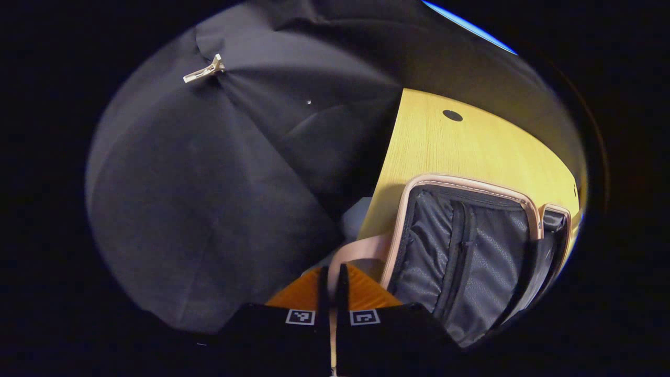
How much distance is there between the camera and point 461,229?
18.6cm

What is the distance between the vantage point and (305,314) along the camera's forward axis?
65 millimetres

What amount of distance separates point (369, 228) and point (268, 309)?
0.191 metres

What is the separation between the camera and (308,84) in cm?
30.1

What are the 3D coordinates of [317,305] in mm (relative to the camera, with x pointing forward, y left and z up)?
(79, 12, -76)

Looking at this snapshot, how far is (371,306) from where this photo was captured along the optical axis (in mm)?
76

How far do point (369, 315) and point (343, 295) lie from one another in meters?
0.031

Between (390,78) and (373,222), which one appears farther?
(390,78)

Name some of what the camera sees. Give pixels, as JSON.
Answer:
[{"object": "pink handle strap", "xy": [356, 254]}, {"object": "metal clip", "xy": [204, 70]}]

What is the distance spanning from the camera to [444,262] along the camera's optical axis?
0.168m

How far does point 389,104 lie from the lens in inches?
16.32

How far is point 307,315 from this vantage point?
0.064 meters

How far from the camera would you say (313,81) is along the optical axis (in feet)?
0.990

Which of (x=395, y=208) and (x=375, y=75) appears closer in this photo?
(x=395, y=208)

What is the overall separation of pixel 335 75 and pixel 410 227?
15.47 inches

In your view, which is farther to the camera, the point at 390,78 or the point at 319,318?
the point at 390,78

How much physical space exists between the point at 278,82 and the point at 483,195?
0.440m

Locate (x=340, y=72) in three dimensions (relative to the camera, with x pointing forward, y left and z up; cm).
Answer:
(30.7, -0.4, 32.3)
